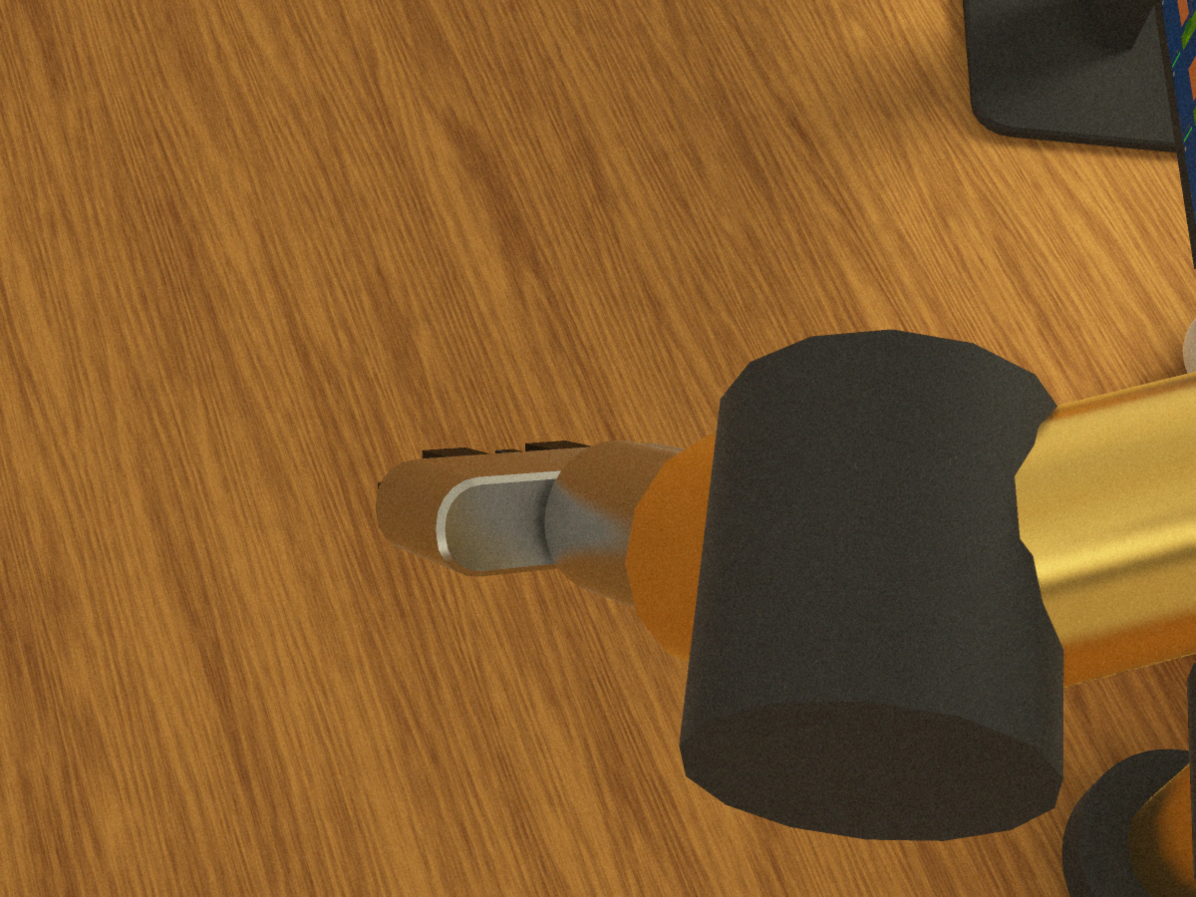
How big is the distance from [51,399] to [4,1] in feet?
1.04

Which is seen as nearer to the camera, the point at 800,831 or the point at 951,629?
the point at 951,629

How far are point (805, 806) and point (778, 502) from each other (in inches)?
3.20

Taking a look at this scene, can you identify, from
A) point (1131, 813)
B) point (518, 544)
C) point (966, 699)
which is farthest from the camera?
point (1131, 813)

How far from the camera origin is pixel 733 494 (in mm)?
431

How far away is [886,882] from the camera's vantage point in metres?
0.93

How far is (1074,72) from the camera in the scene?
3.994 ft

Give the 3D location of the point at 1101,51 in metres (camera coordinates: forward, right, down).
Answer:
(1.229, 0.352, -0.277)

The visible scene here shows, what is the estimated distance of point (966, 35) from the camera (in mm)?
1233

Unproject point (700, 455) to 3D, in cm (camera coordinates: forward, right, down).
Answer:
(48.4, 2.8, 0.2)

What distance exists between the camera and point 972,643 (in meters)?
0.39

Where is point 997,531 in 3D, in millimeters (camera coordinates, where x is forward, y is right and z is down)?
(408, 92, 19)

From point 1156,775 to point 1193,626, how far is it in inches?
21.75

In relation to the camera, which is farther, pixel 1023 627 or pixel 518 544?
pixel 518 544

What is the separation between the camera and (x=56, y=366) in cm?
104.1

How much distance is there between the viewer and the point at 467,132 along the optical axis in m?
1.16

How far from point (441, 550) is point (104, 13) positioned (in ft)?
2.50

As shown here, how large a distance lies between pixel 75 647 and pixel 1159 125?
0.78 meters

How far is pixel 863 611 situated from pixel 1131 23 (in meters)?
0.94

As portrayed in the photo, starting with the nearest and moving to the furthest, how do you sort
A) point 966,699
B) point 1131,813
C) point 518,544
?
point 966,699 → point 518,544 → point 1131,813

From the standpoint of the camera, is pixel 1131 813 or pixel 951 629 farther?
pixel 1131 813

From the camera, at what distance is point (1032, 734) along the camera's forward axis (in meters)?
0.39

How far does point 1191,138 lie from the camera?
3.326ft
